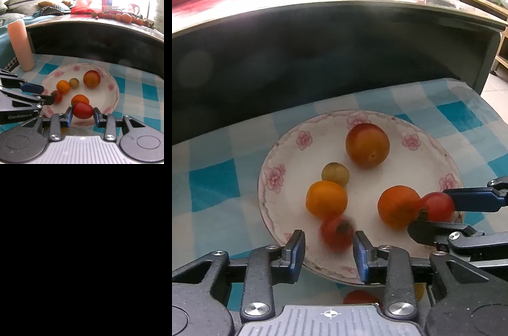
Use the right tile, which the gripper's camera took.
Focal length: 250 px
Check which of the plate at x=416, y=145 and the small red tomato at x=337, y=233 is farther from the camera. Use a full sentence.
Between the plate at x=416, y=145 and the small red tomato at x=337, y=233, the one lying at greater depth is the plate.
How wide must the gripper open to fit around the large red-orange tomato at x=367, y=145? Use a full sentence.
Edge to edge, the large red-orange tomato at x=367, y=145 spans 43 millimeters.
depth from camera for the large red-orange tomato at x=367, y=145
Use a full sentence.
The camera depth at the large red-orange tomato at x=367, y=145 is 221 millimeters.
